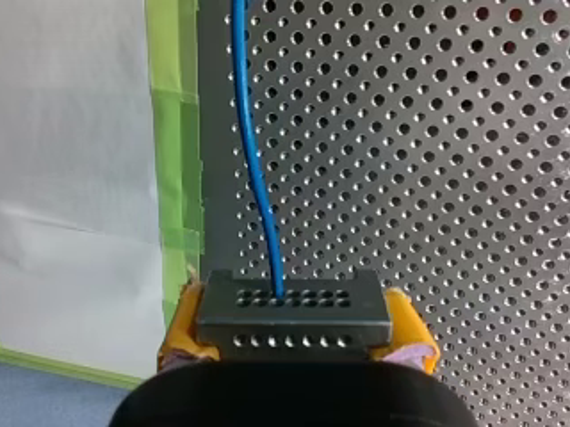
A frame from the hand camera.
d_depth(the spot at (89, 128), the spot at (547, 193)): 8.2 cm
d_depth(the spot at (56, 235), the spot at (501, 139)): 17.3 cm
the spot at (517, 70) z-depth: 35.7 cm
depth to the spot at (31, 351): 65.1 cm
